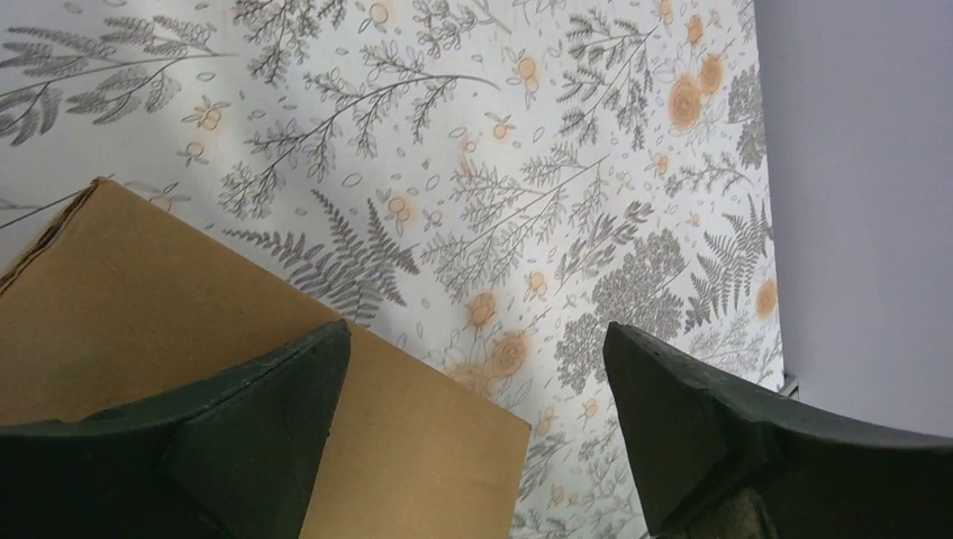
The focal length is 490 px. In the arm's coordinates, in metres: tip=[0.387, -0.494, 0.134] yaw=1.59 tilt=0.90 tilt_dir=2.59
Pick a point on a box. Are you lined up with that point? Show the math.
Box: at (124, 289)
Going straight down, the gripper lands at: (342, 282)
Offset right in the image ≈ -0.087 m
Offset up in the image ≈ 0.020 m
Image right, in the arm's axes = (cos(yaw), sin(yaw)) = (cos(1.59), sin(1.59)) = (-0.019, 1.000)
Image up, in the arm's axes = (-sin(yaw), cos(yaw)) = (-1.000, -0.019)
Move = offset right × image right + offset up × image up = -0.087 × (-0.019, 1.000) + 0.020 × (-1.000, -0.019) = (-0.018, -0.087) m
Target = tip + move = (0.387, -0.494) + (-0.018, -0.087) = (0.369, -0.581) m
Length of the move = √((-0.018)² + (-0.087)²) = 0.089 m
Lined up (within 0.02 m)? 0.089 ≥ 0.02, so no
